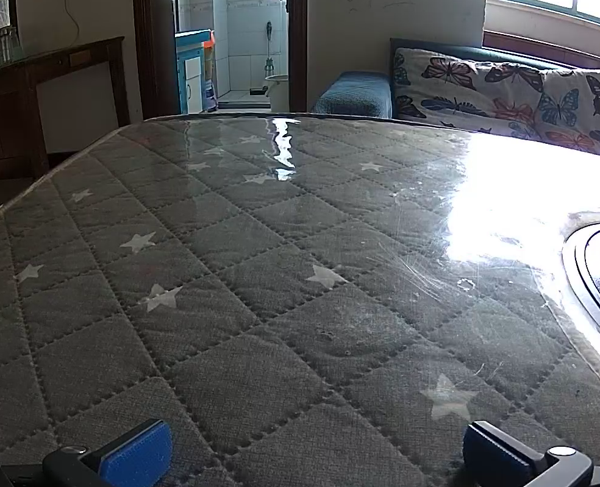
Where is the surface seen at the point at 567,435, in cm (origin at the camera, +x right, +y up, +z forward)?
(11.1, -7.5, 14.9)

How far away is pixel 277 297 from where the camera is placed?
23.8 cm

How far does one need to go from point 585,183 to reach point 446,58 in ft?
5.044

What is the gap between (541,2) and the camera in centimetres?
228.2

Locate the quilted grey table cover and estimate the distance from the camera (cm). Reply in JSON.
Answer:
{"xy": [254, 275], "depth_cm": 25.6}

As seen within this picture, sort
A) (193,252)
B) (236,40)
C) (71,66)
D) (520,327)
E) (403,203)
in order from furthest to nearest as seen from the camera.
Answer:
1. (236,40)
2. (71,66)
3. (403,203)
4. (193,252)
5. (520,327)

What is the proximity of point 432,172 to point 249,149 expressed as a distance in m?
0.186

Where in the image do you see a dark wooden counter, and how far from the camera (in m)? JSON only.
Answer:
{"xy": [23, 92], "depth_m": 1.636}

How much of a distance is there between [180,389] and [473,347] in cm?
13.6

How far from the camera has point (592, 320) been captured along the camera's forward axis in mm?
213

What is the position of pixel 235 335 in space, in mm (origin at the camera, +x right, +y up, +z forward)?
(-31, -43, 210)

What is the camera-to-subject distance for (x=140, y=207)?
0.346m

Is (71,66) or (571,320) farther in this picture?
(71,66)

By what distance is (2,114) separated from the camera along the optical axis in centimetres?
248.3

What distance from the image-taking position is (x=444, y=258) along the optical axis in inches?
10.73

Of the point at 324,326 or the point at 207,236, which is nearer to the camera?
the point at 324,326

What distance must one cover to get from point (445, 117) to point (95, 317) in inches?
69.37

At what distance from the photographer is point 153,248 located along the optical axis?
0.287m

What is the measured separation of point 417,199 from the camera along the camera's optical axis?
0.353m
